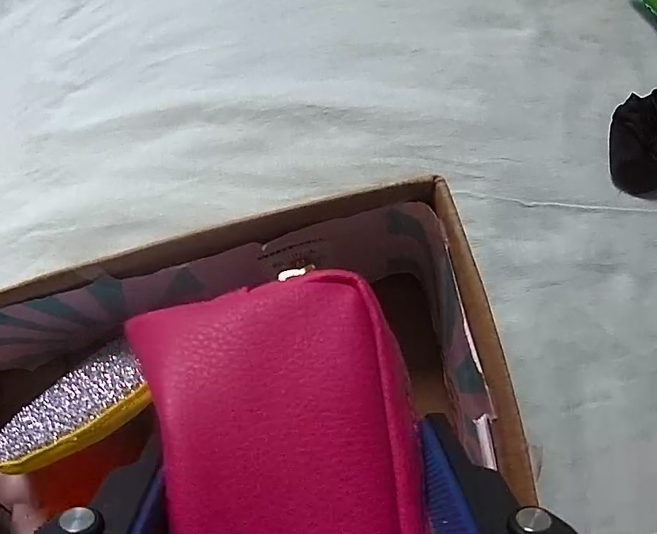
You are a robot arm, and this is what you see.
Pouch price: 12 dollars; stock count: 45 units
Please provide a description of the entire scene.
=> A gripper is positioned around a bright pink pouch above an open cardboard box with a patterned lining. An item with a glittery silver surface and a yellow edge is also visible at the left side of the box. The box rests on a pale, slightly wrinkled cloth, and a black object lies near the right edge of the view.
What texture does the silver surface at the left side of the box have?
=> A glittery, sparkling texture.
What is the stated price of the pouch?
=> 12 dollars.
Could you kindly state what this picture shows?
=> The picture shows a pink pouch between the jaws of a gripper at an open cardboard box on a pale cloth.
How much more distant than the spot at [632, 496] is the spot at [305, 44]? Give it in centimetres. Answer in JSON.
=> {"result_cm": 8.8}
The pink pouch seen at [292, 475]: more than 6.1 centimetres from the lens or not? Answer in JSON.
=> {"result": true}
